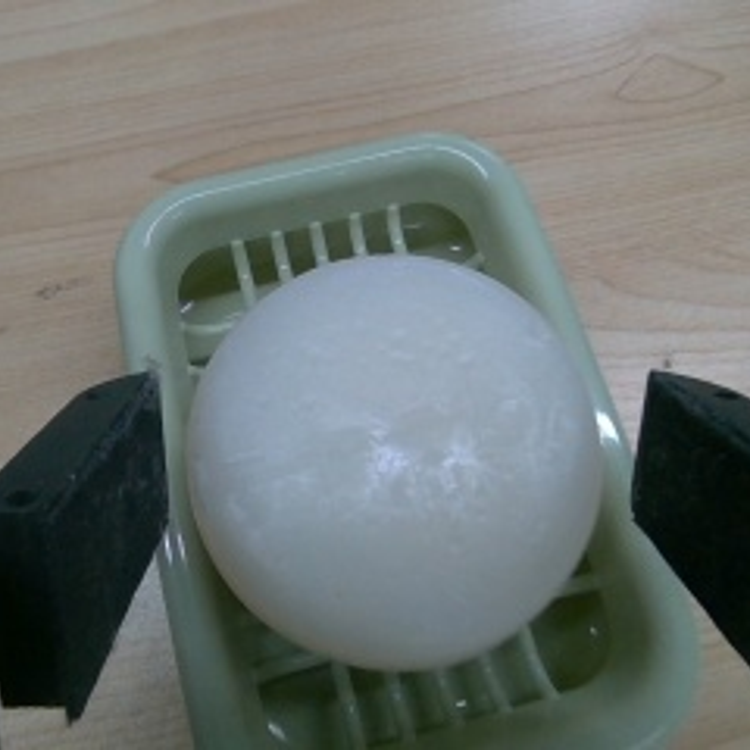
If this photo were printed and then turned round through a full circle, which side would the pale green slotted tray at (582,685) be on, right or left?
Right.

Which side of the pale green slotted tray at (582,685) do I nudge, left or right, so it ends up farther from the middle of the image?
Left.

